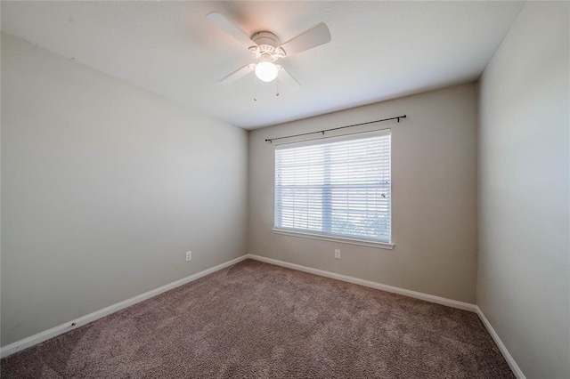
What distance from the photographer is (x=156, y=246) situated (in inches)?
98.5

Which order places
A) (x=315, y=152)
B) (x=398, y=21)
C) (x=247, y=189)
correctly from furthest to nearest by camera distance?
(x=247, y=189) > (x=315, y=152) > (x=398, y=21)

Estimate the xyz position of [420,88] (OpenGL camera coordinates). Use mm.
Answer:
(1496, 1113, -2309)

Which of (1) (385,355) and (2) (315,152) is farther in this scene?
(2) (315,152)

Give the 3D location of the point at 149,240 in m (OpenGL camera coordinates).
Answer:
(-1.58, -0.59, -2.44)

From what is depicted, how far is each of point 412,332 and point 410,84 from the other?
7.89ft

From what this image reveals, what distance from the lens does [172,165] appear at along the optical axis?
2.65 m

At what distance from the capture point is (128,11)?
4.41ft

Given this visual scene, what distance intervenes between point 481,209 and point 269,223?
270 centimetres

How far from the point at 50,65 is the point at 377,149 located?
3.32 m

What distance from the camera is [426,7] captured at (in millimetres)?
1301

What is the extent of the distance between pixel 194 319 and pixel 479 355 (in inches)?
93.1

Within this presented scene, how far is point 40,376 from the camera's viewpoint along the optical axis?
1.38 metres

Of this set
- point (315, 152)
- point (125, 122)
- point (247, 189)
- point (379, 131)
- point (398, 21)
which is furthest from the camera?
point (247, 189)

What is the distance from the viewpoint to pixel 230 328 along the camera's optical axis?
188cm

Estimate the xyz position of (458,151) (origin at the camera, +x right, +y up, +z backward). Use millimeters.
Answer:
(1832, 400, -2217)

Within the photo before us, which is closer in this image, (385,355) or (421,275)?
(385,355)

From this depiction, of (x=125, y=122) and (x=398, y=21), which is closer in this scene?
(x=398, y=21)

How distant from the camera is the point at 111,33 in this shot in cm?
153

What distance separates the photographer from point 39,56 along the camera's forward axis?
1701 millimetres

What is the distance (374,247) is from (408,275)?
1.50ft

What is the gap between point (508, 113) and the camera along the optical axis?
5.05 feet

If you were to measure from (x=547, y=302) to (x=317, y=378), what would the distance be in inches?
54.6
